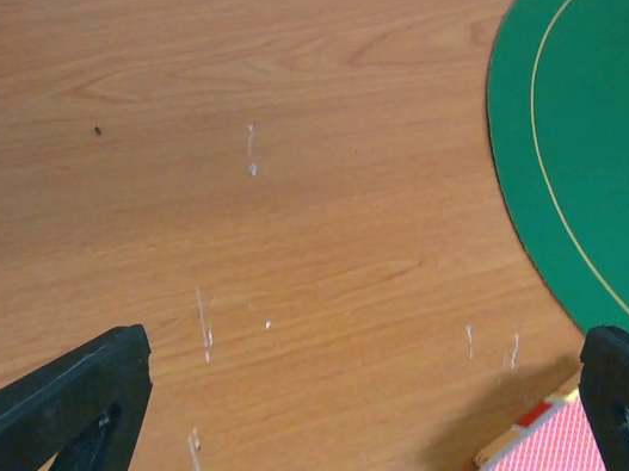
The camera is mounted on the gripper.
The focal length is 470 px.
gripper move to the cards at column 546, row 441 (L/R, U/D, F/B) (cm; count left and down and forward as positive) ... (-9.9, 16.0, 9.9)
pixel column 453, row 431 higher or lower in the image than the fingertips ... lower
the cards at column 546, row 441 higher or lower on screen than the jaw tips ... lower
